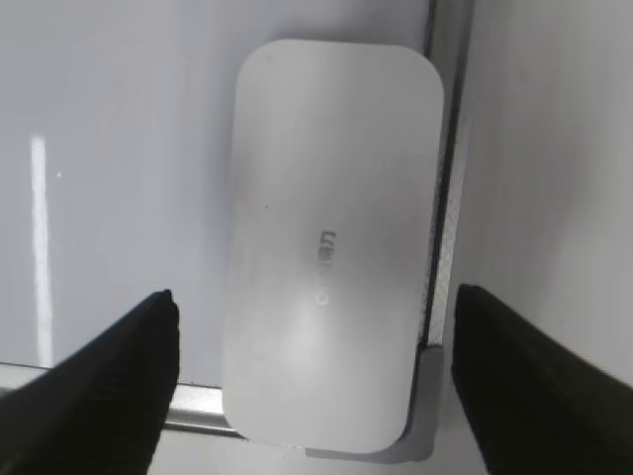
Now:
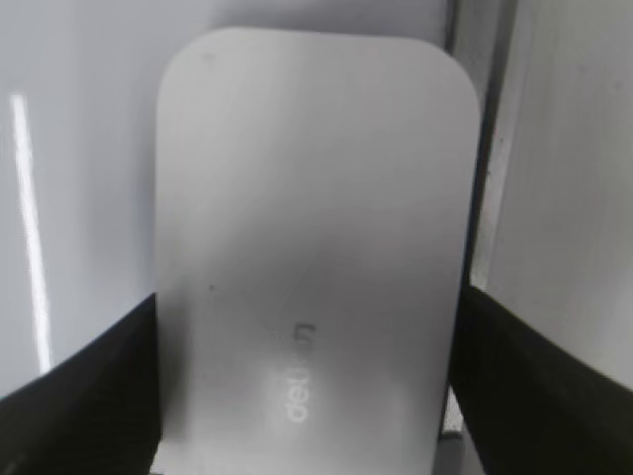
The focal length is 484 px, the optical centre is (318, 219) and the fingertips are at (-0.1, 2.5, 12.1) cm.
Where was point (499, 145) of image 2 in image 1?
[463, 122]
